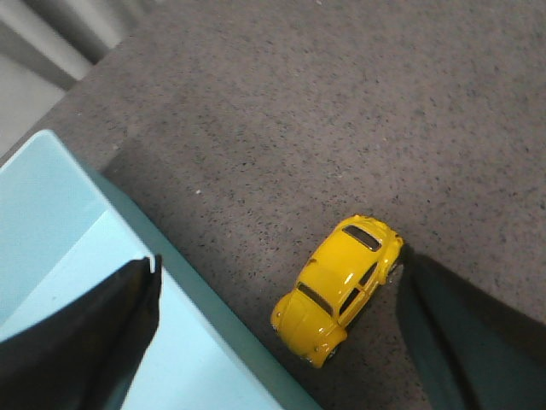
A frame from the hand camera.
> Which is farther out, point (14, 312) or point (66, 351)?
point (14, 312)
> Which is farther out, point (381, 360) or point (438, 56)?
point (438, 56)
> Which is farther out, point (85, 70) or point (448, 67)?
point (85, 70)
> How far is it from point (85, 70) over to point (438, 56) in centimeters? Roughly is fine. Digits only.
40
> Along the viewing direction, how far away is point (337, 42) in centimeters? Roughly is fine. Digits only.
40
